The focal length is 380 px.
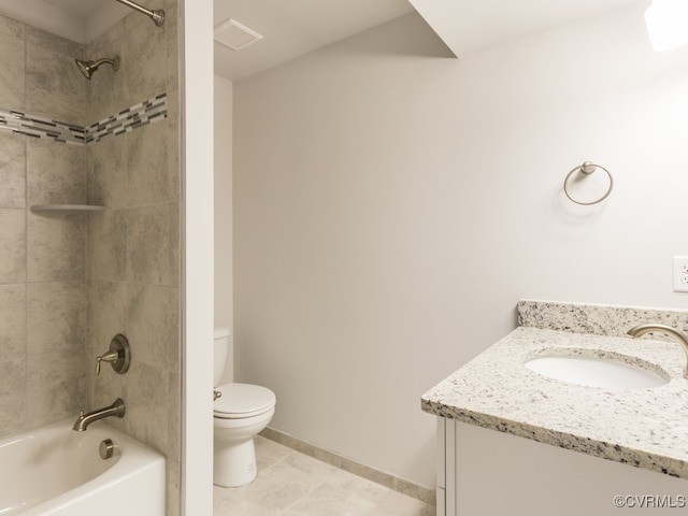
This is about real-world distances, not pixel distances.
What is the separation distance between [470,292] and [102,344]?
5.35 ft

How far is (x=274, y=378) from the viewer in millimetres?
2480

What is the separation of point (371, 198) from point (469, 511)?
1.51 m

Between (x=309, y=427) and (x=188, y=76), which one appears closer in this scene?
(x=188, y=76)

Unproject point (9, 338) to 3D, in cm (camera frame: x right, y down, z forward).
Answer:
(-136, 32, 155)

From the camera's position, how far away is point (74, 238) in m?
1.71

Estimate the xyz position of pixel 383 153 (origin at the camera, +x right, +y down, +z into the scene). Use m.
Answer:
(0.21, -0.55, 2.01)

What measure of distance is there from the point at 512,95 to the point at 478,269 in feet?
2.50

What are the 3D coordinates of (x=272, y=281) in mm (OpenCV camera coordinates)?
(-462, 149, 2477)

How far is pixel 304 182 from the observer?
2312mm

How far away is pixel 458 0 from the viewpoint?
136 cm

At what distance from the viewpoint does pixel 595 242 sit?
1.48 m

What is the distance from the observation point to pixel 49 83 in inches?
64.8

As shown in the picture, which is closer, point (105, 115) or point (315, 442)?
point (105, 115)

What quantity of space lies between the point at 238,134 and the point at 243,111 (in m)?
0.16

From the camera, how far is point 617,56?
143 cm

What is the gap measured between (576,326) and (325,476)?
4.93 ft

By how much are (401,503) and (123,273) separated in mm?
1661

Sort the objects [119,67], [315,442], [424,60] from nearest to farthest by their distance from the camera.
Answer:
[119,67], [424,60], [315,442]

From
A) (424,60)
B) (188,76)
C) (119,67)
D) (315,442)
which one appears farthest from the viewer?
(315,442)

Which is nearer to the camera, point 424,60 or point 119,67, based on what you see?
point 119,67

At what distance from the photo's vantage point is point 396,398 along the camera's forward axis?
6.50 ft

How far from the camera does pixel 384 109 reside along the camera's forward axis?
78.6 inches
